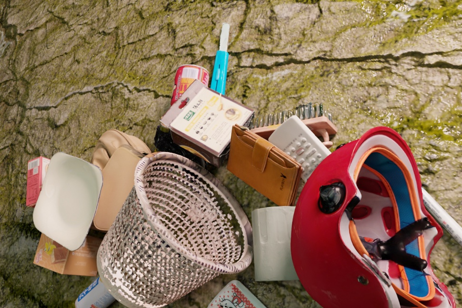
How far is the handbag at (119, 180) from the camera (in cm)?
86.1
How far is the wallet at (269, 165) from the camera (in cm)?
68.4
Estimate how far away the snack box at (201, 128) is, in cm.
76.0
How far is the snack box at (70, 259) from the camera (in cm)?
87.7
